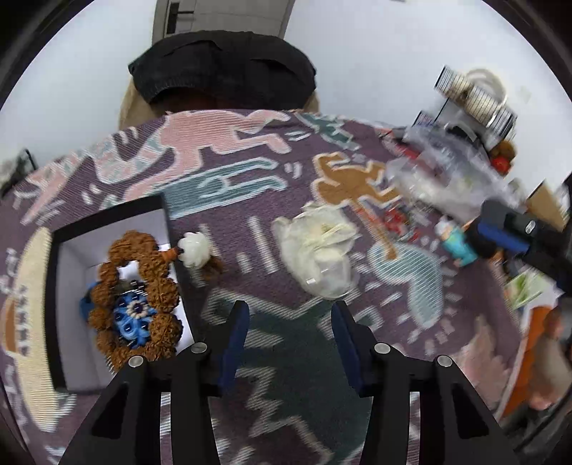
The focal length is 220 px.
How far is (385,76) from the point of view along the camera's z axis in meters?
0.66

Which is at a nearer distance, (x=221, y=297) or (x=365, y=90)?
(x=221, y=297)

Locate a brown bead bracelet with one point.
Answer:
(157,282)

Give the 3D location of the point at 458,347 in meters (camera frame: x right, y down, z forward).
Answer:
(0.200, 0.115, 0.179)

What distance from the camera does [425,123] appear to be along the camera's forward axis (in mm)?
525

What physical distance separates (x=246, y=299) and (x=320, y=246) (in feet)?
0.26

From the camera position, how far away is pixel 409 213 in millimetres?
280

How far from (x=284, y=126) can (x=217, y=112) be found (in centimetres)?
11.5

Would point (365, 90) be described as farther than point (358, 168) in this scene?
Yes

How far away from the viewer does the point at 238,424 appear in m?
0.11

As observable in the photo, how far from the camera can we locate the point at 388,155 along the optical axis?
38.6 centimetres

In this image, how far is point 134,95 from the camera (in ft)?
0.96

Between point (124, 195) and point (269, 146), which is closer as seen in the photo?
point (124, 195)

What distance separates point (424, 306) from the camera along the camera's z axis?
0.20m

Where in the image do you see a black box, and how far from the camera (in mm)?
(110, 214), 116 mm

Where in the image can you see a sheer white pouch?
(317,250)

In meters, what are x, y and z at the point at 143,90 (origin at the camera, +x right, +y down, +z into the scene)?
(-0.291, -0.321, 0.285)

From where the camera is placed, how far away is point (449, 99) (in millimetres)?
490

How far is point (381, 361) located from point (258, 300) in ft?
0.39

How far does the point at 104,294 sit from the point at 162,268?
5.2 centimetres
